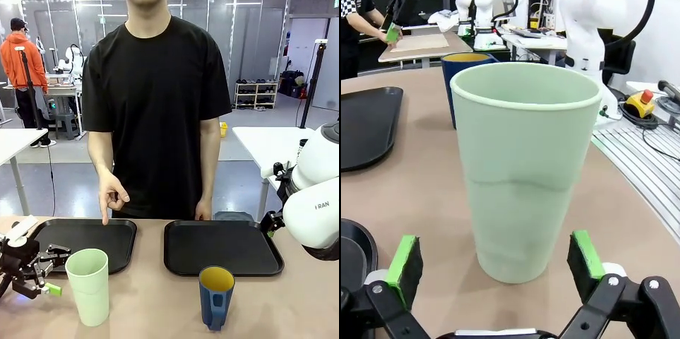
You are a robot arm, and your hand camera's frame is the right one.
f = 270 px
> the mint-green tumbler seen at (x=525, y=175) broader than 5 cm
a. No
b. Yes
b.
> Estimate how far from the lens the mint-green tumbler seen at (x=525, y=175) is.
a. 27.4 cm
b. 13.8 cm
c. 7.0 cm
b.
